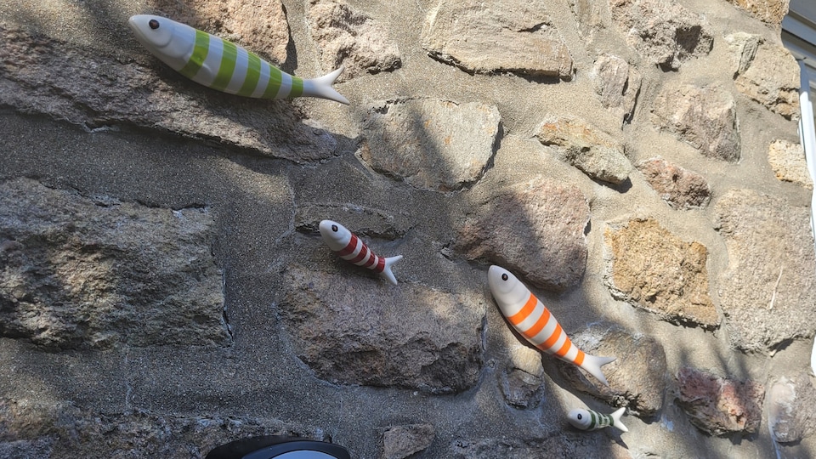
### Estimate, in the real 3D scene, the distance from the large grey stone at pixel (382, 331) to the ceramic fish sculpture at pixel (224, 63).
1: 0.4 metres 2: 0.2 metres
1

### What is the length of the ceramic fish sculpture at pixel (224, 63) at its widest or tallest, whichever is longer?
0.3 metres

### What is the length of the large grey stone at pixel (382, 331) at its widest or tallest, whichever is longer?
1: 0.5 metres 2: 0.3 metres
2

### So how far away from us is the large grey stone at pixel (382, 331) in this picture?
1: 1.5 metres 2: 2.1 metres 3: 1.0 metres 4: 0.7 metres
1

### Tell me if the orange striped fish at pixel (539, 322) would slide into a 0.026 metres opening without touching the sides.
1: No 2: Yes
1

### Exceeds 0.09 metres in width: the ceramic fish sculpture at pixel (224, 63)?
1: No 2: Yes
1

